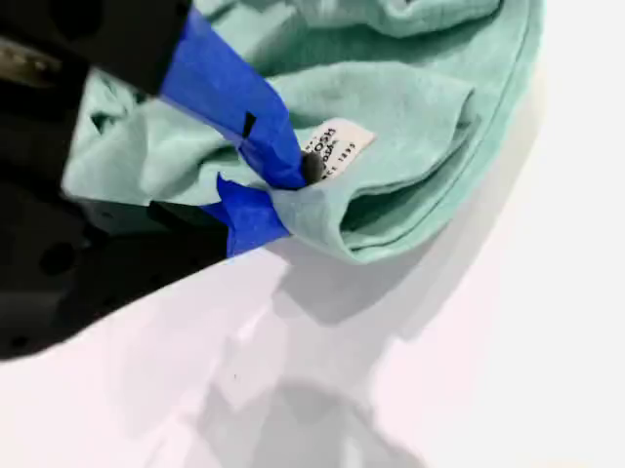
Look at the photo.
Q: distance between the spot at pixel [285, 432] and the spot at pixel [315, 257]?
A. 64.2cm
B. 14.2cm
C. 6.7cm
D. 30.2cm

C

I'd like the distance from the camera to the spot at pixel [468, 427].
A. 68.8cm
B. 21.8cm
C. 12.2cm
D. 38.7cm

C

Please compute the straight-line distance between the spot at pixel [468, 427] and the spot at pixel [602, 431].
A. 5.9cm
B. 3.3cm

B

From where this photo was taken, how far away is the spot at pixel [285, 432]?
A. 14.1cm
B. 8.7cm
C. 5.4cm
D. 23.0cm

A

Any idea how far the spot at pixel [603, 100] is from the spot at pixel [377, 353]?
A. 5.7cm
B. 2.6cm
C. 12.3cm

C

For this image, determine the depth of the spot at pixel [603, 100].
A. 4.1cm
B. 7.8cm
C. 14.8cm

C

